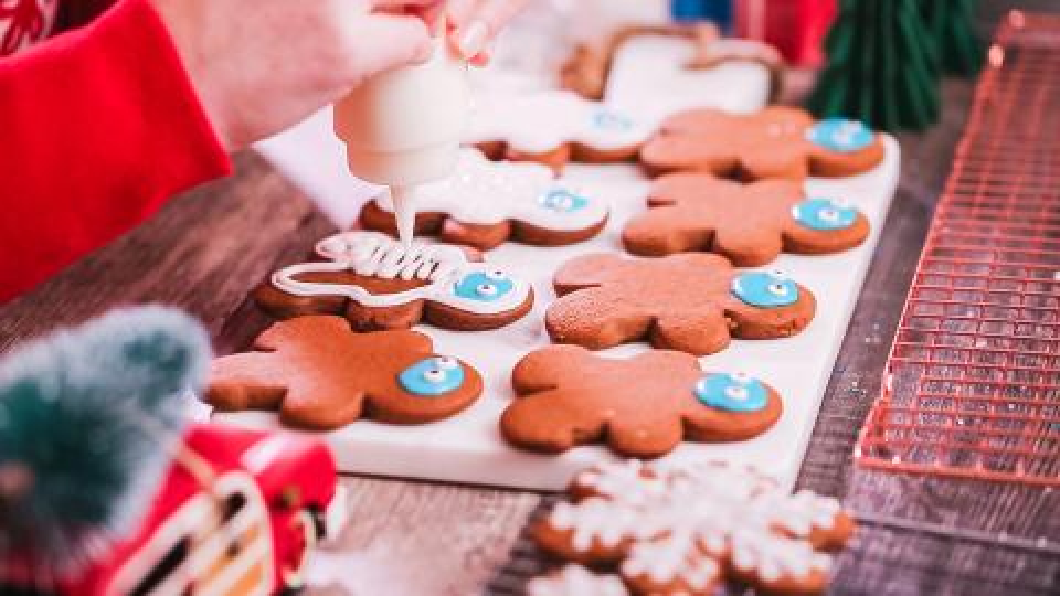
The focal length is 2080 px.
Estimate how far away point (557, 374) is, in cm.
70.9
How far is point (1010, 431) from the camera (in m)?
0.69
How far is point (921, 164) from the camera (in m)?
0.94
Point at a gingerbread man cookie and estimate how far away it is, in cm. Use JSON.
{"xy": [341, 376], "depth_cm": 71.5}
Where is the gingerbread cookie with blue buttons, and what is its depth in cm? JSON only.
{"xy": [623, 407], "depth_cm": 69.0}
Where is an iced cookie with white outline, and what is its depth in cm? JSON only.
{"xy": [396, 285], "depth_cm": 77.3}
